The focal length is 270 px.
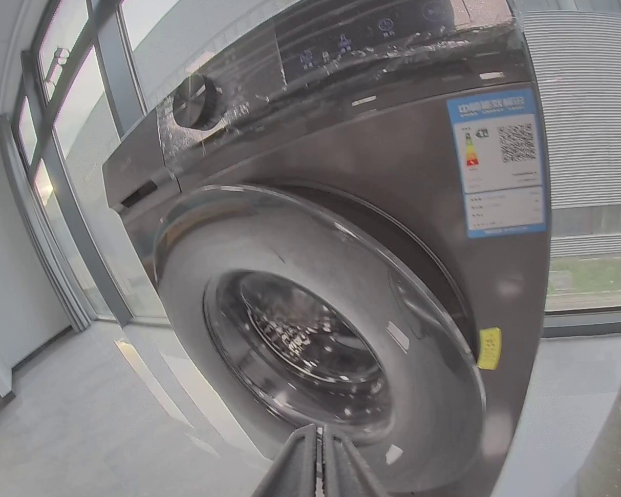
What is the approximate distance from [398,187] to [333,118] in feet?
0.255

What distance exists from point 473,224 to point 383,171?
0.084 metres

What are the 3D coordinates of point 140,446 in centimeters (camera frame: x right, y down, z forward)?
(-67.4, 74.5, 74.7)

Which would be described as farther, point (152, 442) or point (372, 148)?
point (152, 442)

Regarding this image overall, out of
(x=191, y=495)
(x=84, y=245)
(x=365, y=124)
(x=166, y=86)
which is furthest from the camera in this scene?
(x=84, y=245)

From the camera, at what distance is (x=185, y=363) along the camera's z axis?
1.259 meters

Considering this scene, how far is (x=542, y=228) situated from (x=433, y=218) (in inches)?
3.56

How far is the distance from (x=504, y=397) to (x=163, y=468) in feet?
3.311

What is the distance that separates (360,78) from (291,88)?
57 millimetres

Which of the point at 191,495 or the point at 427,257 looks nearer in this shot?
the point at 427,257

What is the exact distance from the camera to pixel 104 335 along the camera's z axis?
2143 mm

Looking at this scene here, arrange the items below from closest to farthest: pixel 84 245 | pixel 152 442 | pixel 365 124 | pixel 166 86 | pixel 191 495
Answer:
pixel 365 124
pixel 191 495
pixel 152 442
pixel 166 86
pixel 84 245

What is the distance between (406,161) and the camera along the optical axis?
20.2 cm

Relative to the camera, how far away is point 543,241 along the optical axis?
6.79 inches

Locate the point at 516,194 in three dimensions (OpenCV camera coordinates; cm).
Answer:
(15.6, -4.6, 17.3)

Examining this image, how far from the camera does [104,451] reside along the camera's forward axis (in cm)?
74.0

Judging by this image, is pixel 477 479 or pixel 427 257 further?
pixel 477 479

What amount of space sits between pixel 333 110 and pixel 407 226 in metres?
0.114

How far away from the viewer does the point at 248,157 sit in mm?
260

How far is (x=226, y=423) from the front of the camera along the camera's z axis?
0.794m

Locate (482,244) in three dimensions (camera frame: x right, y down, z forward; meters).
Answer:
(0.142, -0.007, 0.198)

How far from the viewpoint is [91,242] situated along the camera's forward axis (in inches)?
78.56

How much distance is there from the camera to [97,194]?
5.534ft
